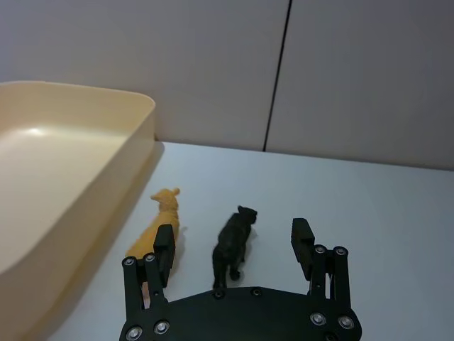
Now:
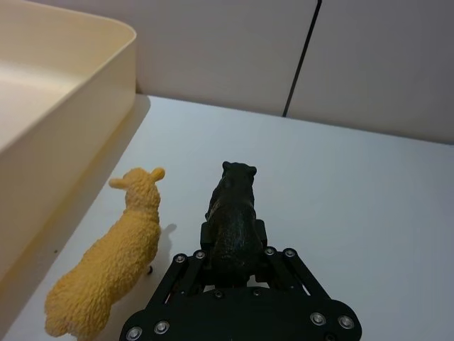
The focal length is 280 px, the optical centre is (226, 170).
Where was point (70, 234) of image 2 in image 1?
[119, 234]
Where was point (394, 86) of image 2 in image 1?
[341, 125]
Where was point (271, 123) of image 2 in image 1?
[253, 156]
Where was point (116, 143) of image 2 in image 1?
[144, 176]
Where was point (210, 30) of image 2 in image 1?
[205, 95]
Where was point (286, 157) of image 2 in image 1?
[264, 180]
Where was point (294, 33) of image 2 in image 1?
[263, 94]
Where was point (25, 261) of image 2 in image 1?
[94, 250]
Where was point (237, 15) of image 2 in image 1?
[223, 85]
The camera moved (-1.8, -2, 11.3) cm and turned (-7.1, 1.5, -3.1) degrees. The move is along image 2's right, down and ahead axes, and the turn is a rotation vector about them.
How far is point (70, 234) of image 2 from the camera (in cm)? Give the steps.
Same point in image 1: (119, 234)
Lens distortion: small
With the camera's turn undone = (119, 234) rotated by (7.1, -1.5, 3.1) degrees = (110, 193)
Parallax in y = 193 - 234 = -41 px
Pixels from centre = 193 - 170 = 23 px
Depth = (focal length * move down - pixels from centre * move ahead) / parallax = (280 * (-2) - 23 * 11.3) / (-41) = (-560 - 259.9) / (-41) = -819.9 / (-41) = 20.0 cm
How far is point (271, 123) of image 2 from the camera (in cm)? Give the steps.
Same point in image 1: (253, 156)
Lens distortion: small
With the camera's turn undone = (253, 156) rotated by (7.1, -1.5, 3.1) degrees = (248, 122)
Parallax in x = 248 - 271 = -23 px
Pixels from centre = 248 - 226 = 22 px
Depth = (focal length * move right - pixels from centre * move ahead) / parallax = (280 * (-1.8) - 22 * 11.3) / (-23) = (-504 - 248.6) / (-23) = -752.6 / (-23) = 32.7 cm
